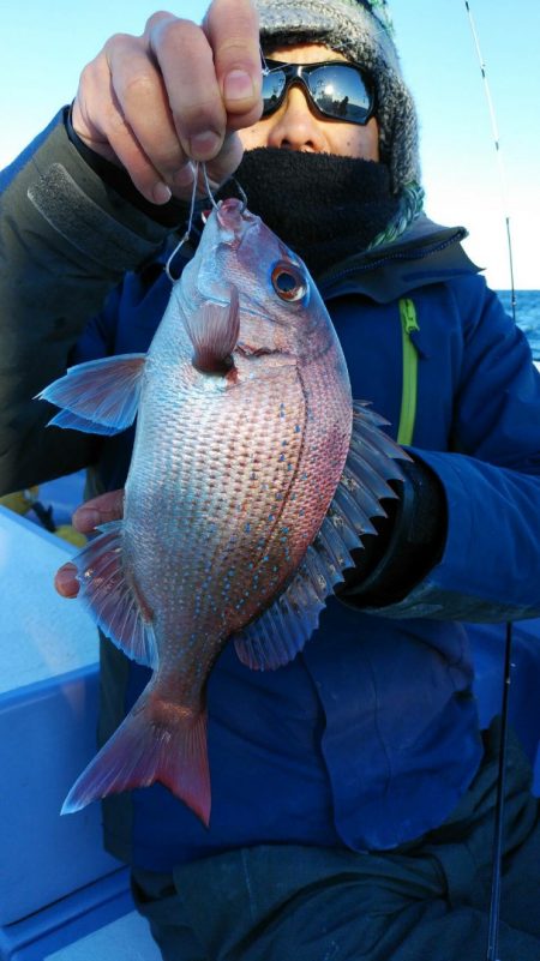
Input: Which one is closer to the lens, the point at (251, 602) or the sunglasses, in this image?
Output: the point at (251, 602)
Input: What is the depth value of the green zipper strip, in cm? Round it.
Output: around 73 centimeters
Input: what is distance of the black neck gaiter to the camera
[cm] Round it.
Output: around 76 centimeters
